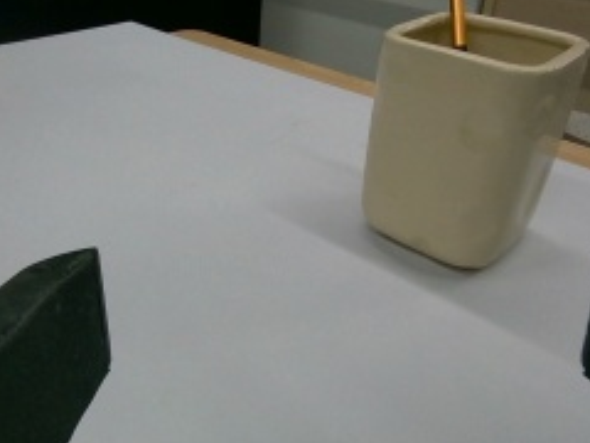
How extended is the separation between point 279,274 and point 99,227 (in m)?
0.11

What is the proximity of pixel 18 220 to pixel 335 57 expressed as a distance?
1556 millimetres

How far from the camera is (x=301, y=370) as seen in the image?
21.5cm

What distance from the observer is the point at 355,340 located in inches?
9.03

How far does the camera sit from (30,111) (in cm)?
42.7

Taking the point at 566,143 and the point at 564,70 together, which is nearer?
the point at 564,70

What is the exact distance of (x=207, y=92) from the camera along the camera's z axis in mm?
481

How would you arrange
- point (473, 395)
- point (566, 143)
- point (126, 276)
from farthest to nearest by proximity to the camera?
1. point (566, 143)
2. point (126, 276)
3. point (473, 395)

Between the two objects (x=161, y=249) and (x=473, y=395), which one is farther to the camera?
(x=161, y=249)

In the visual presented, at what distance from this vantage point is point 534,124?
0.23 metres

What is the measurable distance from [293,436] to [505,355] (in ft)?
0.33

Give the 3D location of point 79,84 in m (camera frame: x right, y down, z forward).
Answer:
(-0.192, -0.122, 0.482)

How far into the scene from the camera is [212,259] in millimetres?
275

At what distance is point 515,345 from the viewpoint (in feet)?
0.76

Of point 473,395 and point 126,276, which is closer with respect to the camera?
point 473,395

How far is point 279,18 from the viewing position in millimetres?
1827

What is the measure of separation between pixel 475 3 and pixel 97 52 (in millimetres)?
1132

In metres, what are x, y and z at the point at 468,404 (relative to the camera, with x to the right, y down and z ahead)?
(0.067, 0.071, 0.203)

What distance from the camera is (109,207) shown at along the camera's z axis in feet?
1.02

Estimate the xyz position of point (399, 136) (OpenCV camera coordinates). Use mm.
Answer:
(50, -41, 258)

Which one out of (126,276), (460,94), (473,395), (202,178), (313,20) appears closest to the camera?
(473,395)

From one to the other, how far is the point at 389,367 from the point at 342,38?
1.61 meters

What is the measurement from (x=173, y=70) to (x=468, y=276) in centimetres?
37.5
